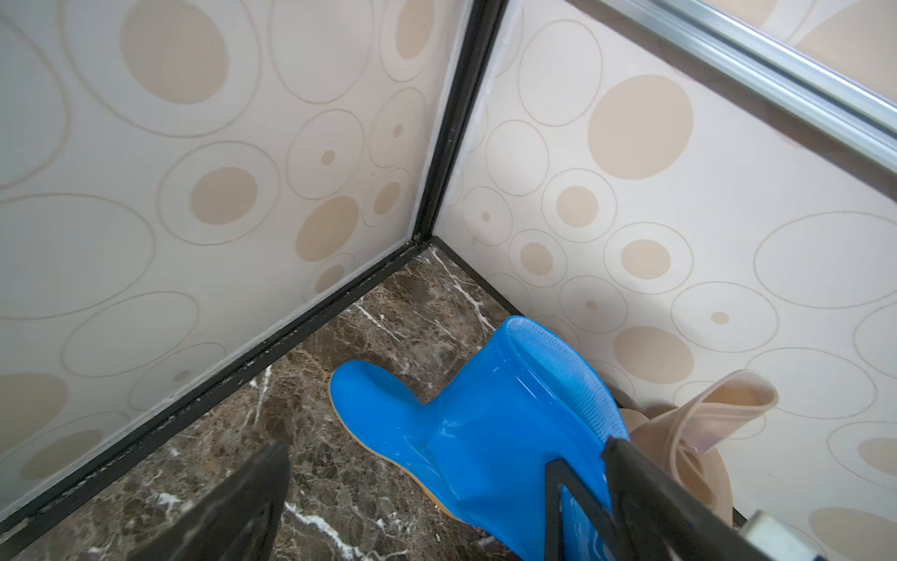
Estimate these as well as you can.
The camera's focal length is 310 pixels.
Operator: Tell me whether the jaws would still fall short of the beige boot at 718,403 once pushed 30 cm along their axis. Answer yes or no.
Robot: no
Operator: Is the beige boot at 718,403 left or right of the gripper, and by how much? Measure in cm. No need to be exact. Just the number. Count right as positive.
Robot: 23
